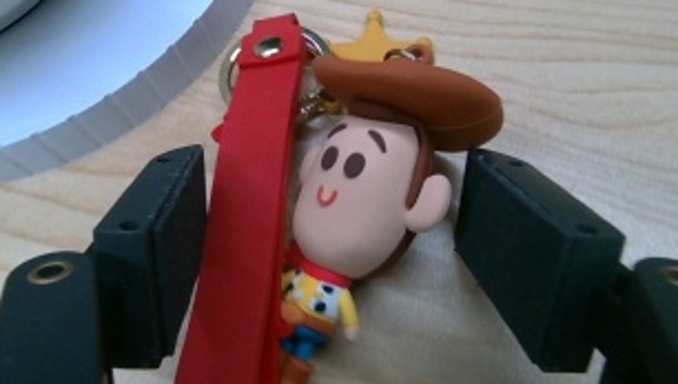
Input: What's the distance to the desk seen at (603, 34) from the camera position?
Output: The camera is 12.9 centimeters from the desk seen at (603, 34).
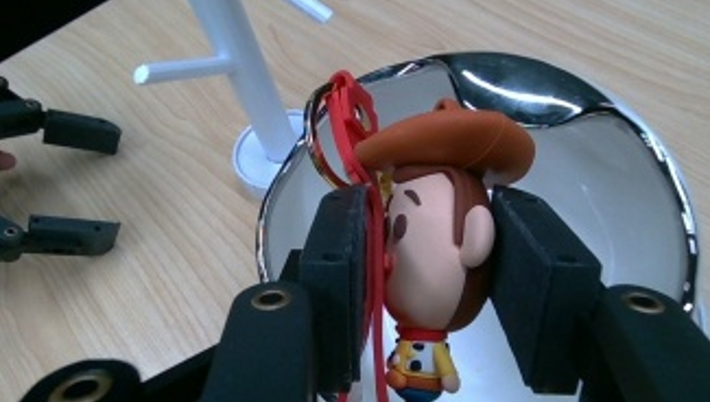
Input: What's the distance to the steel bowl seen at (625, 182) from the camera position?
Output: The camera is 13.8 centimeters from the steel bowl seen at (625, 182).
